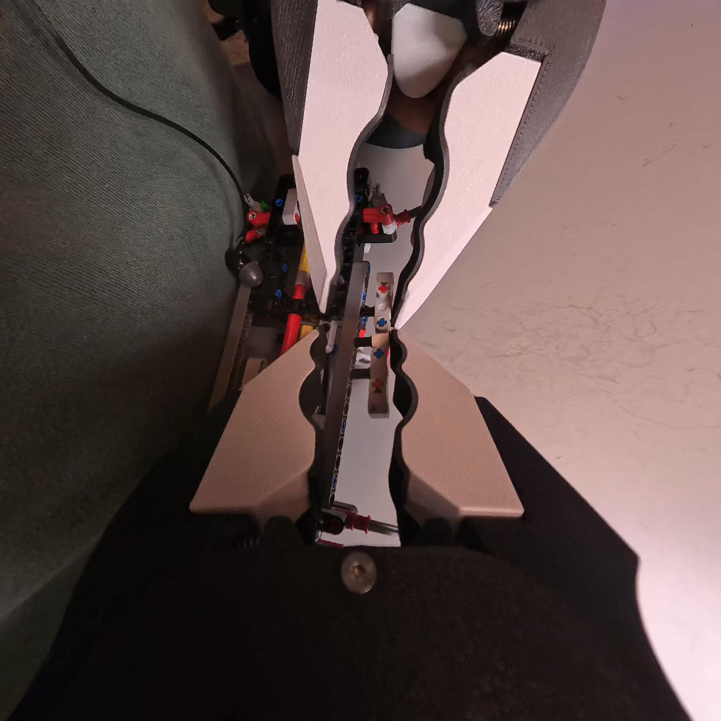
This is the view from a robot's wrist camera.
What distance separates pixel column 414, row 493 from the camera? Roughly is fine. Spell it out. seven centimetres
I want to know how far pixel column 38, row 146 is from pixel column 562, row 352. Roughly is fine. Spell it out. twenty-four centimetres
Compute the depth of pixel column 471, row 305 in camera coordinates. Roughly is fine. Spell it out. twenty centimetres
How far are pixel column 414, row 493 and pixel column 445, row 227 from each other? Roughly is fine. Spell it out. ten centimetres
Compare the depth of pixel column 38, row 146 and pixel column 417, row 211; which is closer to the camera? pixel column 38, row 146
